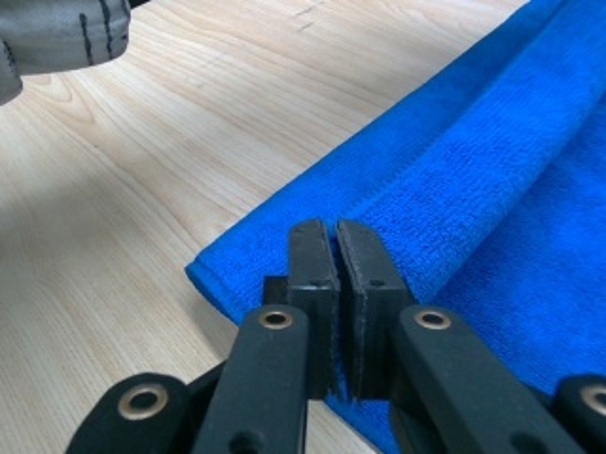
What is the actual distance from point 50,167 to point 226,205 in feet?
0.402

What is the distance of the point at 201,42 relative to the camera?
1.063 feet

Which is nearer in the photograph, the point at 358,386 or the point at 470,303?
the point at 358,386

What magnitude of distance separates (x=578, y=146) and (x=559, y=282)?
0.084m

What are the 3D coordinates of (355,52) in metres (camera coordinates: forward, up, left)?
(0.289, 0.123, -0.036)

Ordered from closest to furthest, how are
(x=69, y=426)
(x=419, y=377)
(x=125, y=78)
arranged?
1. (x=419, y=377)
2. (x=69, y=426)
3. (x=125, y=78)

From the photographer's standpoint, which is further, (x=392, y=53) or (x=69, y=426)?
(x=392, y=53)

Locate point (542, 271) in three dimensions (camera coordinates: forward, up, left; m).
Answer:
(0.168, -0.018, -0.097)

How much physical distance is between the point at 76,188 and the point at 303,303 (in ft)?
0.666

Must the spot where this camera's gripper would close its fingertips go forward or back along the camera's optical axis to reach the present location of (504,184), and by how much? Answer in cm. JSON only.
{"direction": "forward", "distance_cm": 2.6}

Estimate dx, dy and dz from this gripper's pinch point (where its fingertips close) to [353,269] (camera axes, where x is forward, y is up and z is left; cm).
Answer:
(-2.7, -0.2, -0.4)

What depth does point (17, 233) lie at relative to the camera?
0.212 m

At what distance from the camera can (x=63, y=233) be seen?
8.23 inches

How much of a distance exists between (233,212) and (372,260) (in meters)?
0.130

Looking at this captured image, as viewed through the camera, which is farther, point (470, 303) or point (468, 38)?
point (468, 38)

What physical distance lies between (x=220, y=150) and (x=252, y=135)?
2.1 cm

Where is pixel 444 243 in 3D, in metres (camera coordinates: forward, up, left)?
(0.117, -0.005, -0.040)

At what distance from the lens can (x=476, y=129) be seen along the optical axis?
0.161 meters

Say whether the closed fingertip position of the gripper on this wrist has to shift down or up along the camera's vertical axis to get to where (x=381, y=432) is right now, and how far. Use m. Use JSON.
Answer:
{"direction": "down", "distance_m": 0.053}

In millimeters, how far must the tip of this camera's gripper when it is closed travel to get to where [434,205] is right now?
40

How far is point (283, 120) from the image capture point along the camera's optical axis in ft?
0.816

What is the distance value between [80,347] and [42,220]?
0.087m

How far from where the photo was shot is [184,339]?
16.6 centimetres

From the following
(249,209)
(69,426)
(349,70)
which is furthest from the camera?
(349,70)

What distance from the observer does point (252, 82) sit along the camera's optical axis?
0.916ft

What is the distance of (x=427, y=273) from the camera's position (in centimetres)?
11.0

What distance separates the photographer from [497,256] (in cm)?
17.4
